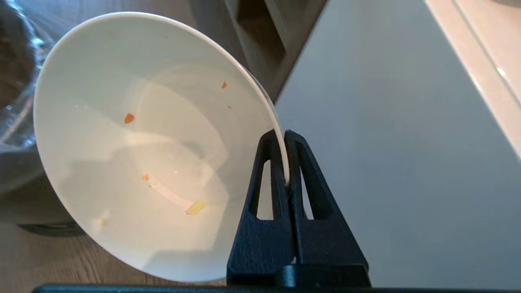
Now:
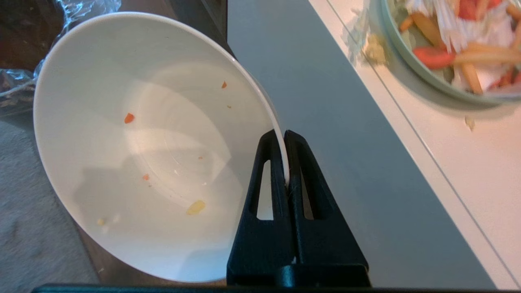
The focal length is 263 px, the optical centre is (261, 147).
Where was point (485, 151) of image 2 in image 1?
out of view
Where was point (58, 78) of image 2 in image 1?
moved
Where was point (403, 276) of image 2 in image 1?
out of view
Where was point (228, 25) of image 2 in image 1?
[285, 103]
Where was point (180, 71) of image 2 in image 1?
moved
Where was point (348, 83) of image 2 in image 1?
out of view
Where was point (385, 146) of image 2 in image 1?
out of view
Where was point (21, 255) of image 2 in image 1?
out of view
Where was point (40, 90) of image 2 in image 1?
moved
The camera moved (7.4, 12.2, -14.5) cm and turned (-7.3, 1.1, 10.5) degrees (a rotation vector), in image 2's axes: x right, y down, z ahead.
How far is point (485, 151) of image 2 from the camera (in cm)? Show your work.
In image 1: out of view, so can't triangulate
Depth ≈ 26.4 cm
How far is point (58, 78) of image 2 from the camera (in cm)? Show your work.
In image 1: it moved, so can't triangulate
Depth ≈ 12.7 cm
